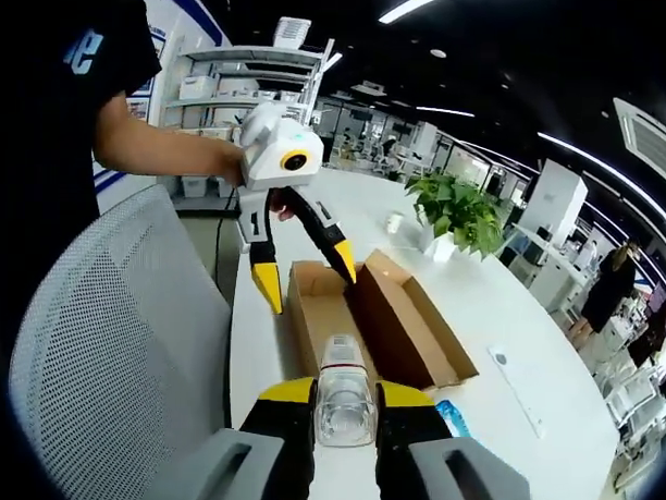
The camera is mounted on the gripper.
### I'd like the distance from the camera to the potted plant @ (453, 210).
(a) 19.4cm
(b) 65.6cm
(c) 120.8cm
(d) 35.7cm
(b) 65.6cm

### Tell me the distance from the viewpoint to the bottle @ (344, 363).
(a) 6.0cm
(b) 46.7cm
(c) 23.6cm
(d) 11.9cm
(d) 11.9cm

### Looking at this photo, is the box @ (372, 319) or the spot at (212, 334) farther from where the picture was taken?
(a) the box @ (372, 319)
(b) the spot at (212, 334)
(a) the box @ (372, 319)

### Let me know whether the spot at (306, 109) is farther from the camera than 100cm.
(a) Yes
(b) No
(a) Yes

